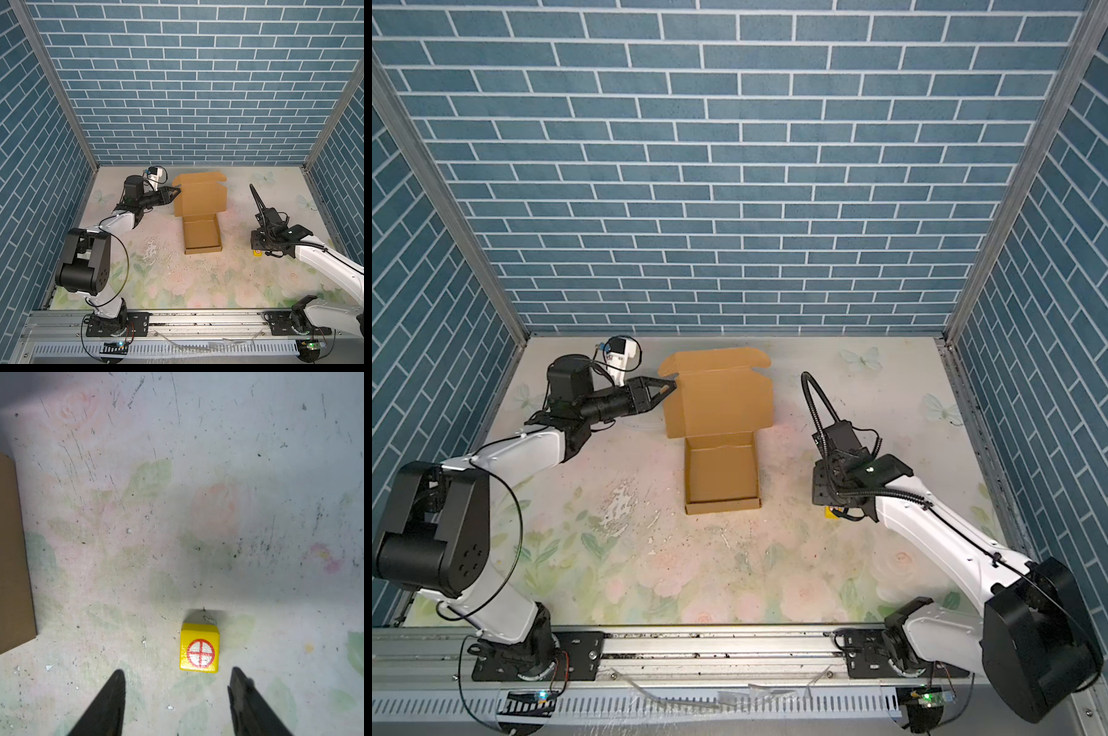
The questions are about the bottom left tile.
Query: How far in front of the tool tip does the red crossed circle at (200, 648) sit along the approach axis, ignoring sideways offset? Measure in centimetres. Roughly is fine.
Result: roughly 5 centimetres
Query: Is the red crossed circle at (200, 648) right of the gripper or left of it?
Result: right
